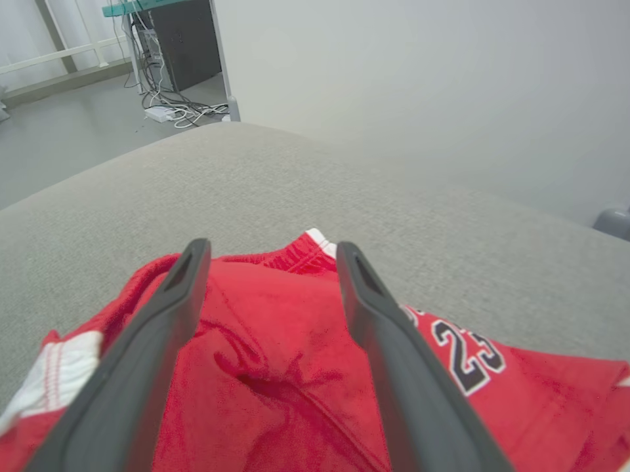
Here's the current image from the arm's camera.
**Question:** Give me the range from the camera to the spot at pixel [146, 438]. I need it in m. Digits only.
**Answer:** 0.058

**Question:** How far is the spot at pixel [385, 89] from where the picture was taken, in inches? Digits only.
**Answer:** 24.4

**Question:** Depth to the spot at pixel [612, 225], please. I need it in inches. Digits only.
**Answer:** 19.0

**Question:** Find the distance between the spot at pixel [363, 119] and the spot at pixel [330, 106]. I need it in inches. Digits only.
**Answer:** 3.7

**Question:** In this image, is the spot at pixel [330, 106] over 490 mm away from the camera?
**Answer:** yep

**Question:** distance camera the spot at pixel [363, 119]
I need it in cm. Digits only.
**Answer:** 68.8

